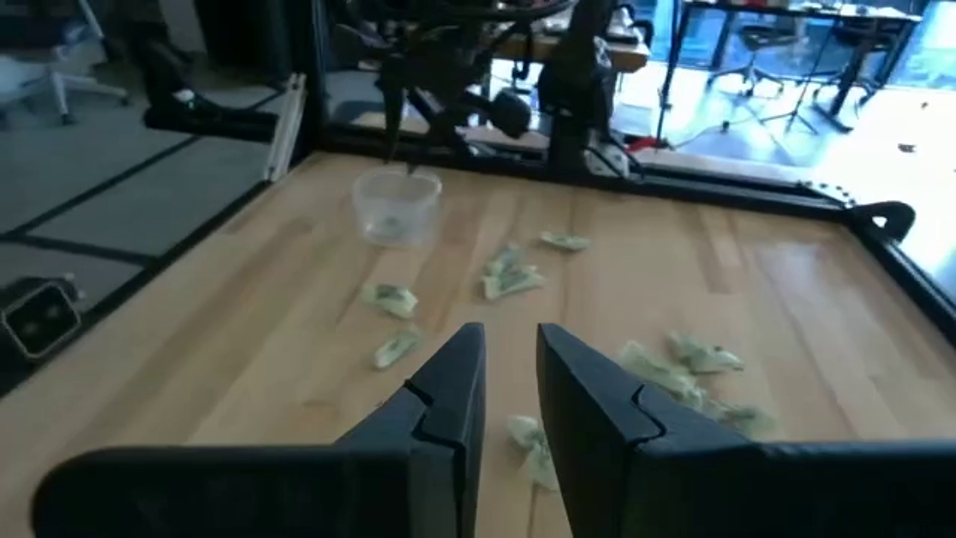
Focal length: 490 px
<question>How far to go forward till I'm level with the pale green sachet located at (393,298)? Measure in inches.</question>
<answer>11.6 in.</answer>
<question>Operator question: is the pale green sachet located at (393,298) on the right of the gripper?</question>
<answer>Nope.</answer>
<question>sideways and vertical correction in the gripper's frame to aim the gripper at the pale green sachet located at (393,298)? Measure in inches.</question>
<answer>3.2 in to the left, then 4.7 in down.</answer>
